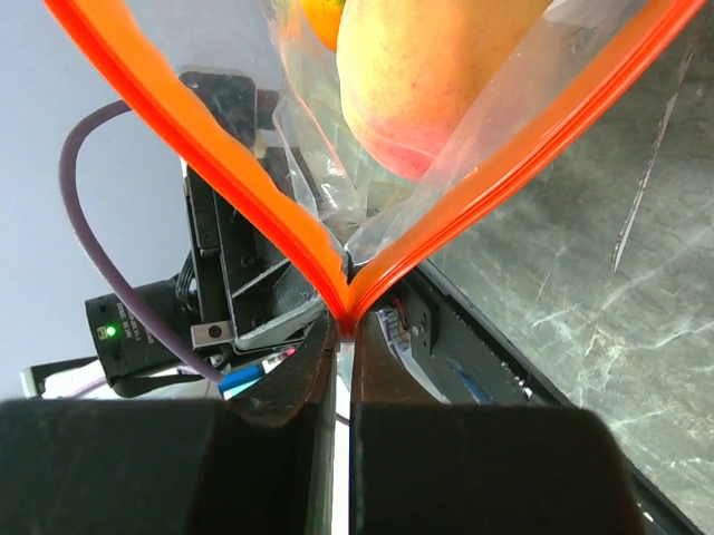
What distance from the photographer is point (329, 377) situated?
0.299 ft

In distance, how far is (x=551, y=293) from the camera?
0.260 meters

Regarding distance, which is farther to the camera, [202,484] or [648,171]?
[648,171]

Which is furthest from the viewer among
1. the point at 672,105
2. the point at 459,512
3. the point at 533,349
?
the point at 533,349

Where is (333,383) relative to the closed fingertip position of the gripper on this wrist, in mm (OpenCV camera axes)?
(-2, 8, -51)

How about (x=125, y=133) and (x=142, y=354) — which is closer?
(x=142, y=354)

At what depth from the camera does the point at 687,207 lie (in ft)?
0.555

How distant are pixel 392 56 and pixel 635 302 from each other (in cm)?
15.9

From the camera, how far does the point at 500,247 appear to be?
0.957 feet

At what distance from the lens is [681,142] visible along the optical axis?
6.44 inches

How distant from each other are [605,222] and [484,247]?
106 millimetres

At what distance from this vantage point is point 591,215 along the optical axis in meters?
0.213

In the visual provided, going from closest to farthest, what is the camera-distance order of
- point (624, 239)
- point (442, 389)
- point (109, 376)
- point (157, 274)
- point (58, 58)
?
point (624, 239)
point (109, 376)
point (442, 389)
point (58, 58)
point (157, 274)

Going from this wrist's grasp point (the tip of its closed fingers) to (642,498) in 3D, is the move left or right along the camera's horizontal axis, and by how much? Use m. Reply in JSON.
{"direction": "right", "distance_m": 0.024}

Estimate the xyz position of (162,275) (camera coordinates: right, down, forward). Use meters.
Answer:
(-0.319, 0.017, 0.685)

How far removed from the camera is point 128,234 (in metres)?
0.630

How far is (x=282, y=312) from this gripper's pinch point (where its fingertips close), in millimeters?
50

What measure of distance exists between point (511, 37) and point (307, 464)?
14.0 cm

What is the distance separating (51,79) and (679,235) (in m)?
0.622

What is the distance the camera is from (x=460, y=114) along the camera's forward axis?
0.150 m

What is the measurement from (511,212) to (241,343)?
0.580 ft

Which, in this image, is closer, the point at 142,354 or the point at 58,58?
the point at 142,354

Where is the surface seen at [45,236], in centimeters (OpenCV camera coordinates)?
(-43.1, -3.8, 58.3)

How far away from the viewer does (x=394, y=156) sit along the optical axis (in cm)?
16.9

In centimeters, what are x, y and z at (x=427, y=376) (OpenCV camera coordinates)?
(6.8, 12.2, 48.1)

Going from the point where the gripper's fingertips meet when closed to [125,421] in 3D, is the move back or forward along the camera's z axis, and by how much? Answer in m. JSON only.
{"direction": "back", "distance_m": 0.116}

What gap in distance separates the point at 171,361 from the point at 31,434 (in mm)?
245
